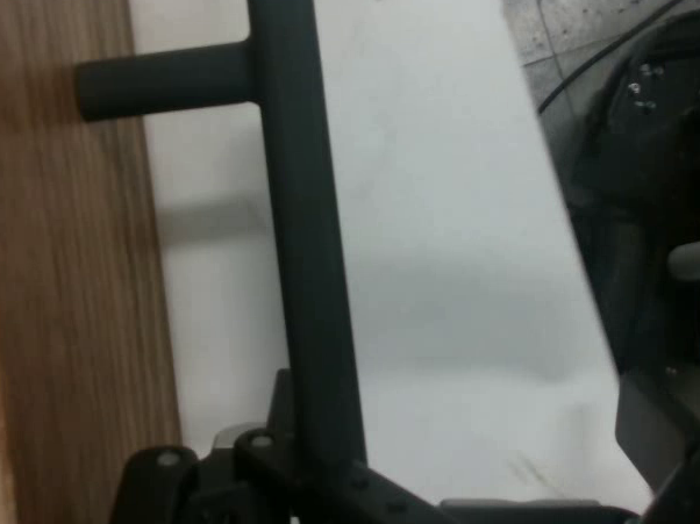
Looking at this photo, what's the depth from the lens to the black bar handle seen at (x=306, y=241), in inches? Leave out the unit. 4.8
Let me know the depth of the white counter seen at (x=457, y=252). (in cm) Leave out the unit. 22.7
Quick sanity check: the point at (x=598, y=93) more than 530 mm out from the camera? Yes
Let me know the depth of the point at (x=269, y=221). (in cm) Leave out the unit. 22.9
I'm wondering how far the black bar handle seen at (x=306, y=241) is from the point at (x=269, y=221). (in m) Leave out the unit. 0.108
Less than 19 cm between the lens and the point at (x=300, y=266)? Yes
